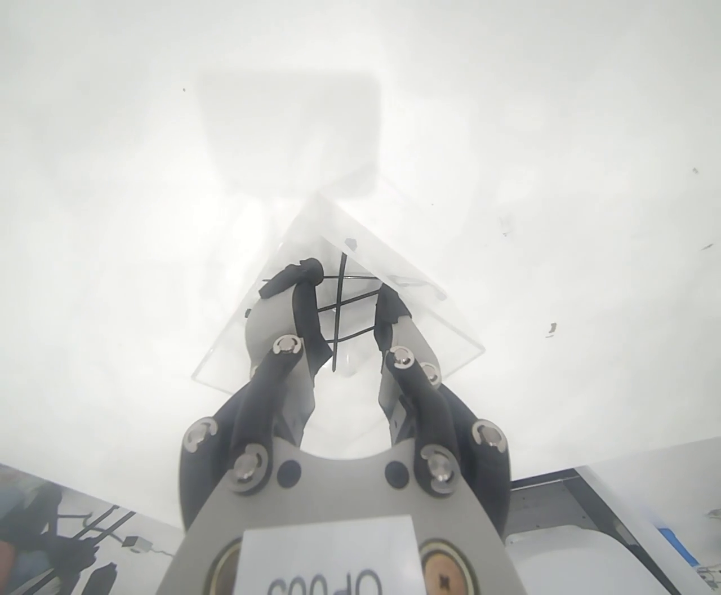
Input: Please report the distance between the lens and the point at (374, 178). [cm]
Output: Around 11 centimeters.
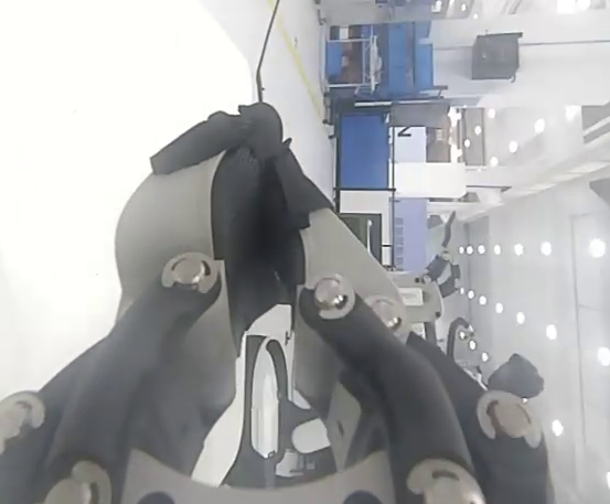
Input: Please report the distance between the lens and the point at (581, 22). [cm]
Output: Around 486 centimeters.
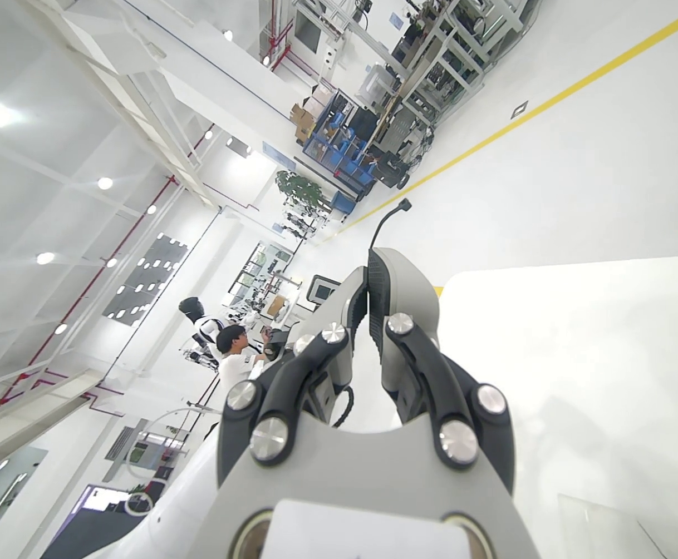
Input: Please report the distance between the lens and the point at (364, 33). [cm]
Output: Around 313 centimeters.
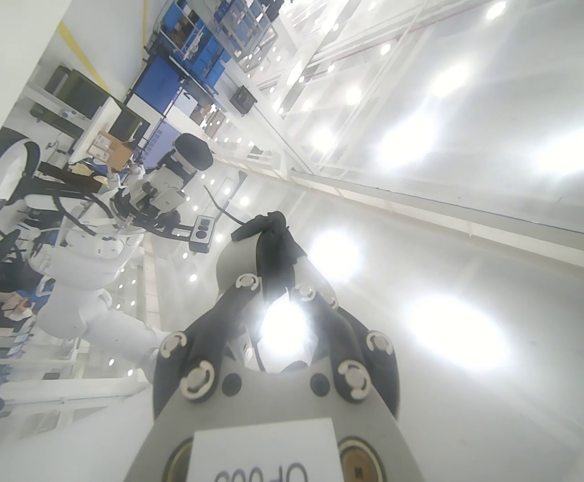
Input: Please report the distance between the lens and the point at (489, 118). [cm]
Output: Around 317 centimeters.
